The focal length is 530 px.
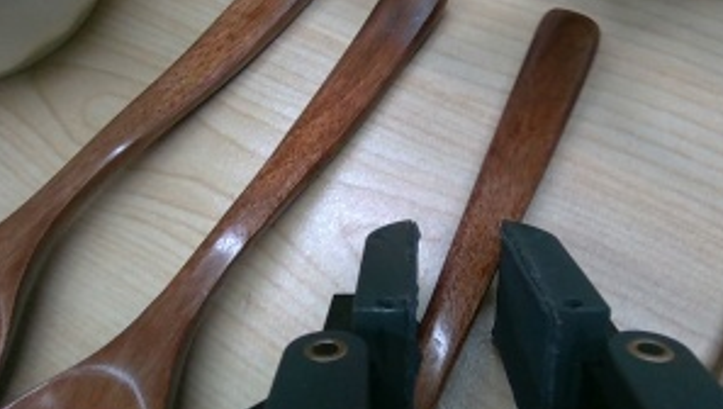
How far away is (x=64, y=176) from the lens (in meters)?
0.124

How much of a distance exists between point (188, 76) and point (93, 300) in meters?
0.057

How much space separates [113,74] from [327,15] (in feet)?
0.192

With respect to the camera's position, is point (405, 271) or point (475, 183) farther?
point (475, 183)

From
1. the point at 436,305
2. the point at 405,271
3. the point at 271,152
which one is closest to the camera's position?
the point at 405,271

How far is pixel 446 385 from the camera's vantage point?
0.106 m

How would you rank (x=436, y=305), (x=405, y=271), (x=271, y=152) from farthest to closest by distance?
(x=271, y=152) > (x=436, y=305) > (x=405, y=271)

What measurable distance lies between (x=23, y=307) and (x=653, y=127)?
15.2 centimetres

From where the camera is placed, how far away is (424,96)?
0.439 feet

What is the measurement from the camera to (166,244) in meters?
0.126

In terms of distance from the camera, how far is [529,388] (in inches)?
2.93

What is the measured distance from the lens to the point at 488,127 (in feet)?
0.421

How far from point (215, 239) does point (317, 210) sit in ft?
0.078

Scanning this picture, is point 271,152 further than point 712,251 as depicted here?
Yes

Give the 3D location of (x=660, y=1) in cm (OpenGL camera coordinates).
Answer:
(8.0, 5.5, -13.7)

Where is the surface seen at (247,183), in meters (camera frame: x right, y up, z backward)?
(-0.027, 0.005, -0.130)

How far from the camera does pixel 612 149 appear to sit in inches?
4.81

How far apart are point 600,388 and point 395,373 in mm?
27

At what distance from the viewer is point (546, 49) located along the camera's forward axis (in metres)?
0.127

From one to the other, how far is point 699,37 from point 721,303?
7.0 centimetres

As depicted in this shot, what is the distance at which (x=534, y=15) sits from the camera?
14.0 centimetres

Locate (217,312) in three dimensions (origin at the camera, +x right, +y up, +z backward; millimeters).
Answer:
(-31, -24, -119)

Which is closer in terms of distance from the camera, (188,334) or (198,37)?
(188,334)
